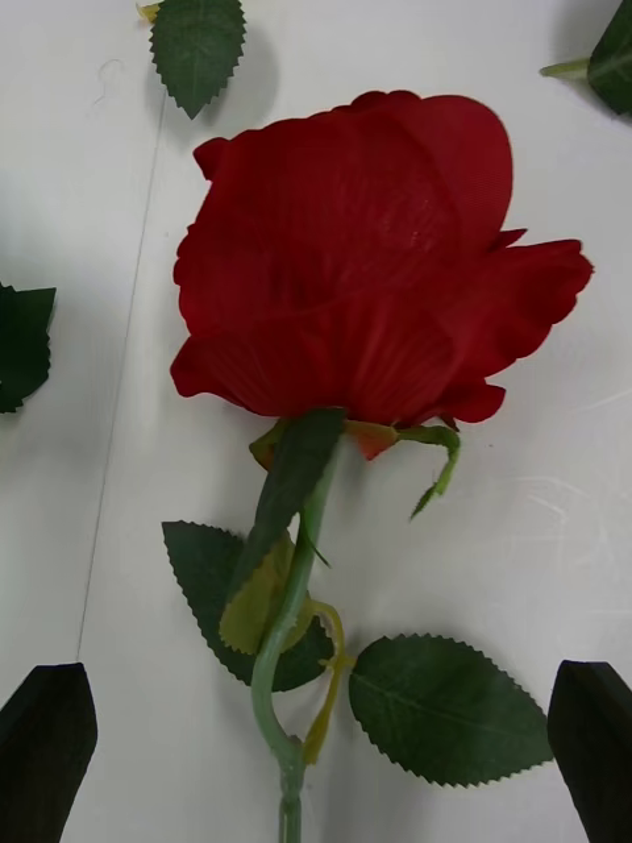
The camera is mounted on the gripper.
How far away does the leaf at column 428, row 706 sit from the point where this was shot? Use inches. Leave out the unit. 5.4
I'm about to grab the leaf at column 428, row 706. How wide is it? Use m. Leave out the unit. 0.047
